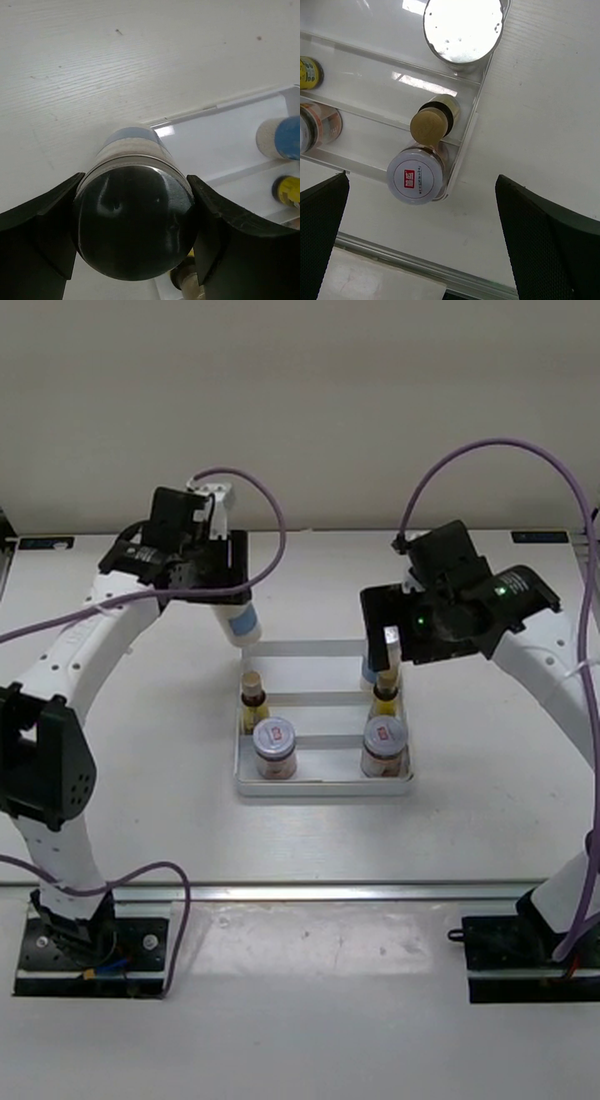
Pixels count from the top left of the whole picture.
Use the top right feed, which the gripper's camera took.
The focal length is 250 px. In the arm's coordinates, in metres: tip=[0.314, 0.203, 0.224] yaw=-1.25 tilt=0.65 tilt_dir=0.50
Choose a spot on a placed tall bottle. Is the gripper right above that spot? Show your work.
Placed tall bottle: pixel (463, 24)
Going straight down, the gripper lands at: (447, 127)
Error right in the picture ≈ 0.021 m
Error up in the picture ≈ 0.097 m
Picture right, in the arm's axes = (cos(yaw), sin(yaw)) = (cos(-1.25), sin(-1.25)) = (0.315, -0.949)
Picture up, in the arm's axes = (-sin(yaw), cos(yaw)) = (0.949, 0.315)
Move = error right × picture right + error up × picture up = 0.021 × (0.315, -0.949) + 0.097 × (0.949, 0.315) = (0.099, 0.011) m
Target = tip + move = (0.314, 0.203) + (0.099, 0.011) = (0.413, 0.214) m
Length of the move = √(0.099² + 0.011²) = 0.100 m
Lined up (within 0.02 m)? 0.100 ≥ 0.02, so no
